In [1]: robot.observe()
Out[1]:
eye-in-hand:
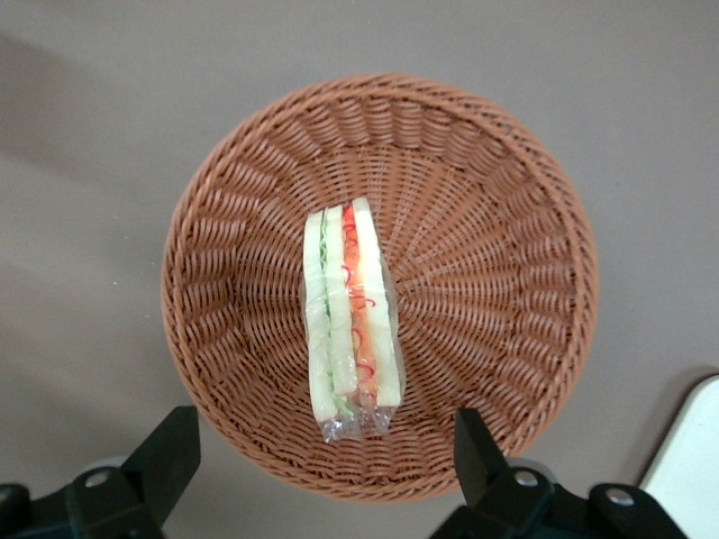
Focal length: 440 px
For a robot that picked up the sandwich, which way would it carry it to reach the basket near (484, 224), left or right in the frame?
Right.
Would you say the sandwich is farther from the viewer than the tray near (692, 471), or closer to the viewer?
Closer.
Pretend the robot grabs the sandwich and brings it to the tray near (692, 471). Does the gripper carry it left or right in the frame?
Right.
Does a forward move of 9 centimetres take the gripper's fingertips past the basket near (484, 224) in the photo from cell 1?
No.
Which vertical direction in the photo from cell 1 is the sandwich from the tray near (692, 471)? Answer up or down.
Up.
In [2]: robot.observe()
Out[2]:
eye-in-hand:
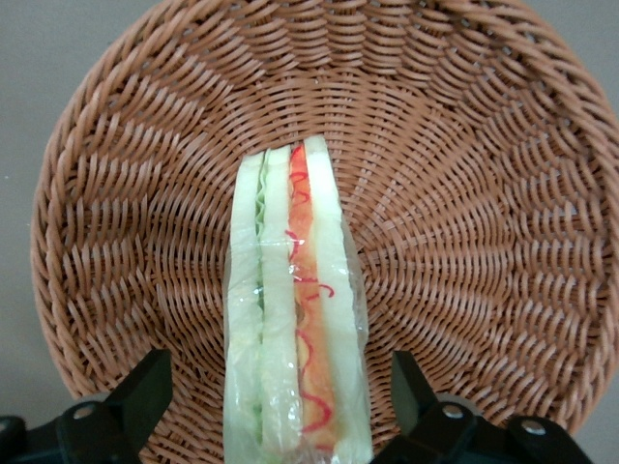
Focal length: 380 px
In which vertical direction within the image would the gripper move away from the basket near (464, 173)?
Down.
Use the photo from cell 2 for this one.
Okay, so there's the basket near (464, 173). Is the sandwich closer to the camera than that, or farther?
Closer.
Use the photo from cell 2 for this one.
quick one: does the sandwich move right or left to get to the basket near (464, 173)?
Right.
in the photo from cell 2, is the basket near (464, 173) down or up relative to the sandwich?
Up.
